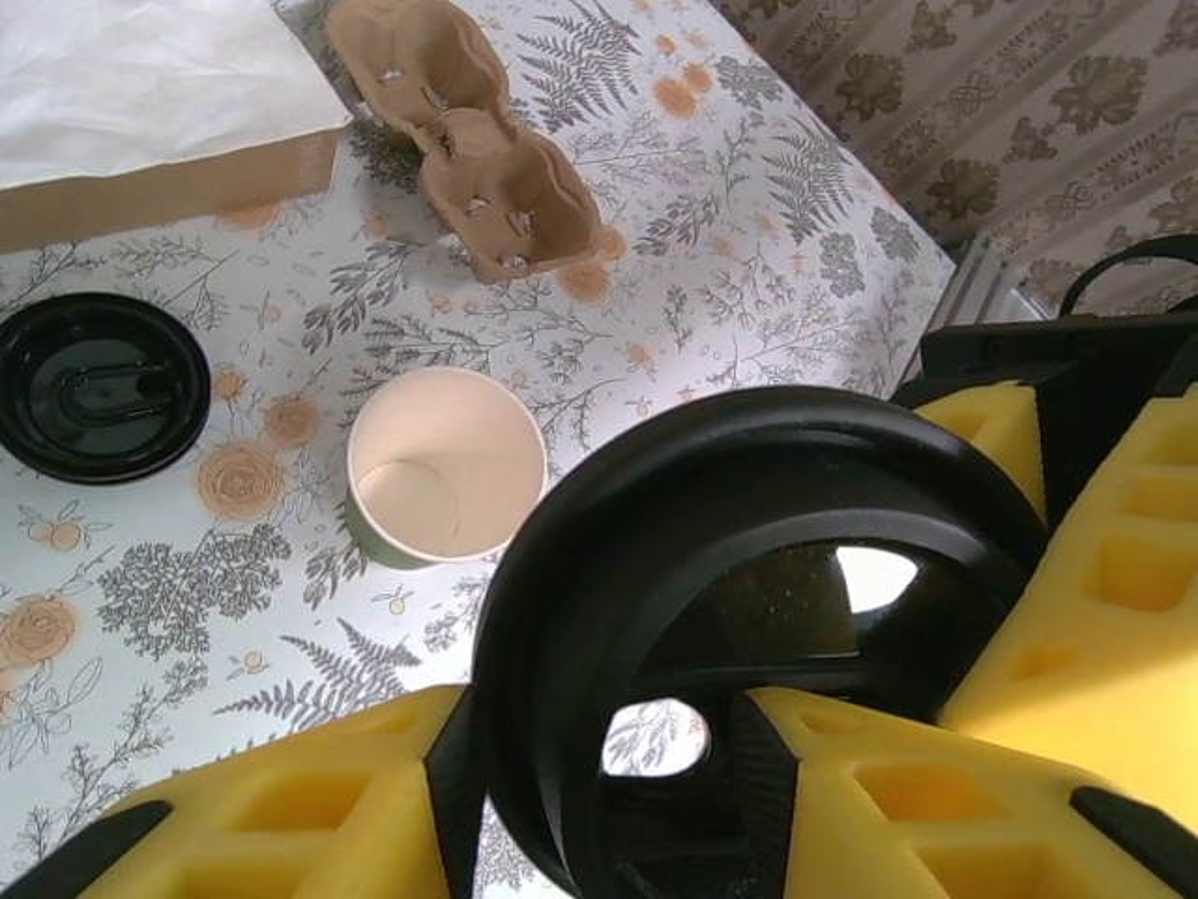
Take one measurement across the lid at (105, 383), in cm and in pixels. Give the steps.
Physical span: about 9.0 cm
Endpoints: (105, 294), (105, 482)
Span in the image = 482 - 294 = 188 px
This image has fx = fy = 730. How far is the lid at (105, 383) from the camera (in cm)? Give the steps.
Distance = focal length * physical span / span in the image = 730 * 9.0 / 188 = 34.9 cm
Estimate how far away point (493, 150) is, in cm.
46.8
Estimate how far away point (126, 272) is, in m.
0.38
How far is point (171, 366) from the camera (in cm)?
35.7
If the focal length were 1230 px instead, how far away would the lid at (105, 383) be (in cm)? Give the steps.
Distance = focal length * physical span / span in the image = 1230 * 9.0 / 188 = 58.9 cm
